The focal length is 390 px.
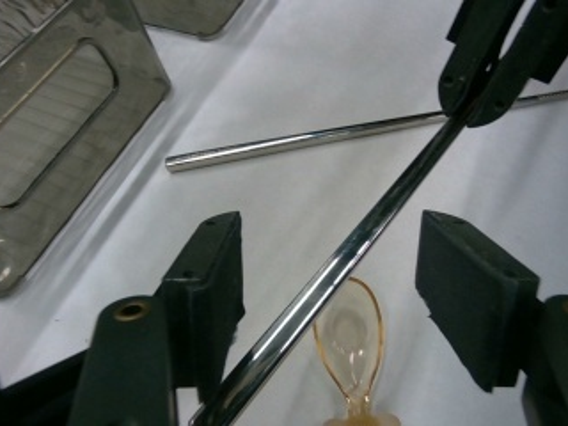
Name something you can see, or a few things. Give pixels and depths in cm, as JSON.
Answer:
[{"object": "amber plastic spoon", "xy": [352, 334], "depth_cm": 15.7}]

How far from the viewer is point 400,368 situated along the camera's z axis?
148 mm

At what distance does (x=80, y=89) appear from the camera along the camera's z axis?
18.1cm

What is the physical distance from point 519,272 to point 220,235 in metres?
0.059

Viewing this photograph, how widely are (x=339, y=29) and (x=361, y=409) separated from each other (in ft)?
0.721

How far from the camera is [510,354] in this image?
0.218 ft

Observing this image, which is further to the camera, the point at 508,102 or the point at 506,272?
the point at 508,102

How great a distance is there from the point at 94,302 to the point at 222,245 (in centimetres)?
12.7

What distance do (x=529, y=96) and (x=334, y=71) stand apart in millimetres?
108

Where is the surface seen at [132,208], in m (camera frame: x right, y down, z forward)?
(-0.078, -0.002, 0.202)

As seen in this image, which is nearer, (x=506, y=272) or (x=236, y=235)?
(x=506, y=272)

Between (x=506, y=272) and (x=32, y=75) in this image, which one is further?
(x=32, y=75)

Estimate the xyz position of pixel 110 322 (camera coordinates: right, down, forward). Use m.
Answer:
(-0.028, 0.018, 0.063)

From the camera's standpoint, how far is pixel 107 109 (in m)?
0.198

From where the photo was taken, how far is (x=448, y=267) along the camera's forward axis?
0.082 metres

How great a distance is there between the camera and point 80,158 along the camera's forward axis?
19.4 cm

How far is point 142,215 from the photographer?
19.9 cm

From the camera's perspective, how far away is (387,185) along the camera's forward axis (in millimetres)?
188
